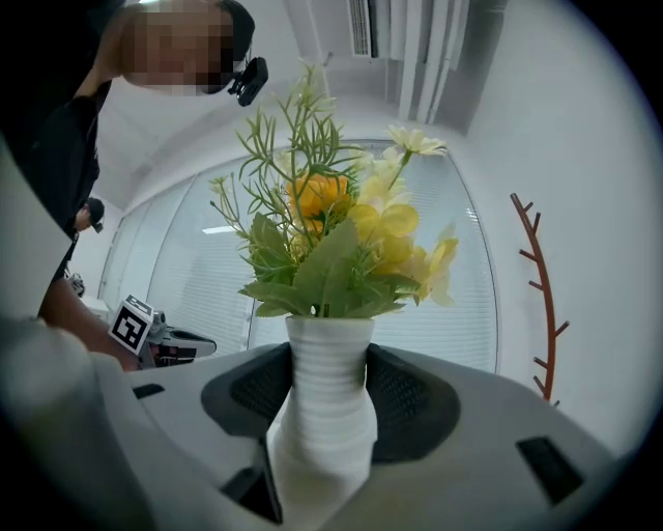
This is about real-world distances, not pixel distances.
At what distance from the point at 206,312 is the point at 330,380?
0.850 metres

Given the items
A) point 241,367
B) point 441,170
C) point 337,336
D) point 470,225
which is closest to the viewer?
point 241,367

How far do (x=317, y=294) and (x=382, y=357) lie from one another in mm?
54

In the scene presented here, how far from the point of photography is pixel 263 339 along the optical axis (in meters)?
0.567

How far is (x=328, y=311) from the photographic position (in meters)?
0.095

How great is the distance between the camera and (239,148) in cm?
101.1

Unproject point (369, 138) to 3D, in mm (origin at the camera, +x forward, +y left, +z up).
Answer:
(839, -236, 818)

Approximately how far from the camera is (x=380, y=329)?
0.522 metres

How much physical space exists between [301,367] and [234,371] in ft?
0.143

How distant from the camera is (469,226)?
58.5cm

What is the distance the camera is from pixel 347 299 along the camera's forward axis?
3.71 inches

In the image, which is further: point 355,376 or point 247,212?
point 247,212

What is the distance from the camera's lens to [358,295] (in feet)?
0.309

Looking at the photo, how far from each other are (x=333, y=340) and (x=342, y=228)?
0.213ft

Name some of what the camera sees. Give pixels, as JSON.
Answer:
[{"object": "white ribbed vase", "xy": [323, 416]}]

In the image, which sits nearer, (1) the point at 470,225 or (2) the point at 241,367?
(2) the point at 241,367

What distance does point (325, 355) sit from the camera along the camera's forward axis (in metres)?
0.085

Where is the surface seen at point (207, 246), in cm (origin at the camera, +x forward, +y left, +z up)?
(76.0, 72.2, 10.6)
